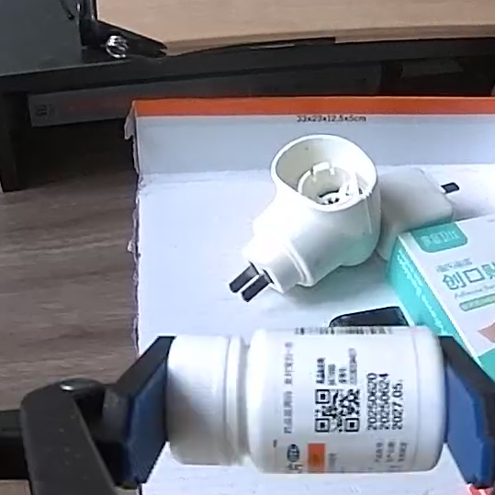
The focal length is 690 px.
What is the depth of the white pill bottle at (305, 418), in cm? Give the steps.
Physical size ≈ 2.8 cm
Opposite edges: (304, 329), (307, 473)
Size in pixels = √((307 − 304)² + (473 − 329)²) = 144 px
Distance = focal length × physical size ÷ size in pixels = 690 × 2.8 ÷ 144 = 13.4 cm
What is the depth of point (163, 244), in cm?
35.1
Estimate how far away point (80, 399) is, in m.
0.102
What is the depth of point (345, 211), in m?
0.301
